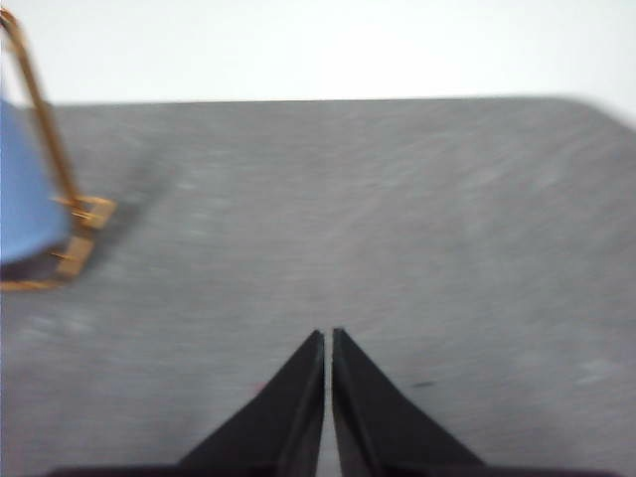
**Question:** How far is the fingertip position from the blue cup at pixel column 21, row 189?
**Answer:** 0.259 m.

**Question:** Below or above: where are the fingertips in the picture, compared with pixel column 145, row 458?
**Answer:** Above.

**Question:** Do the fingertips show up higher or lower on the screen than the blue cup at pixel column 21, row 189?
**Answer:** Lower.

